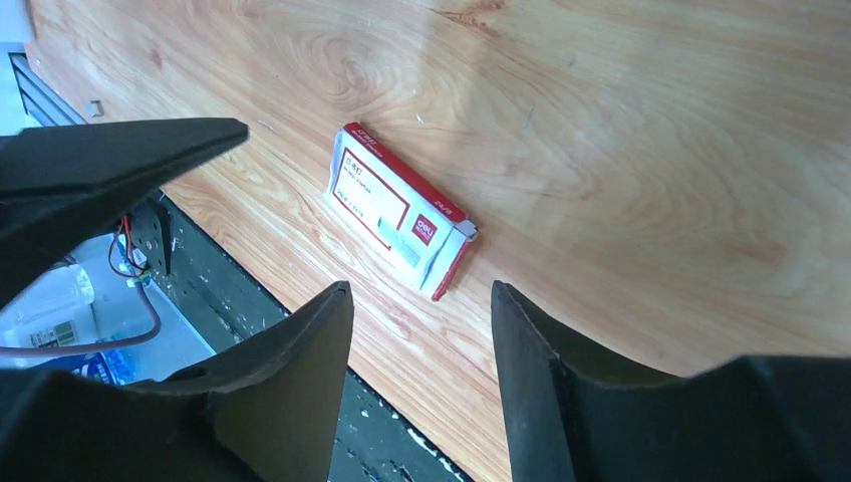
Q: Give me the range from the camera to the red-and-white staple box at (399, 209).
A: About 17.8 centimeters.
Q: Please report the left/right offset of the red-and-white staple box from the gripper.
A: Left by 0.8 centimeters.
